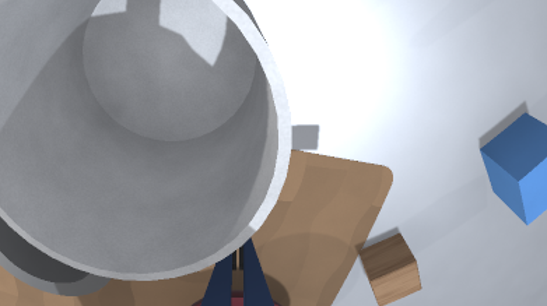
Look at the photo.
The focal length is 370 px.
| tool-frame planar TCP move to the mug at pixel [118, 102] | 2.3 inches to the left, 1.6 inches up |
| the cube at pixel [391, 270] forward separation from the fingertips along the gripper's pointing direction | 0.8 inches |
| TCP to the cube at pixel [528, 166] along tool axis | 0.6 inches |
| vertical aim offset for the cube at pixel [528, 166], gripper frame | 0.6 inches up |
| offset from gripper axis to the cube at pixel [391, 270] | 3.5 inches to the right, 2.1 inches down |
| the cube at pixel [528, 166] left-right relation to gripper | right |
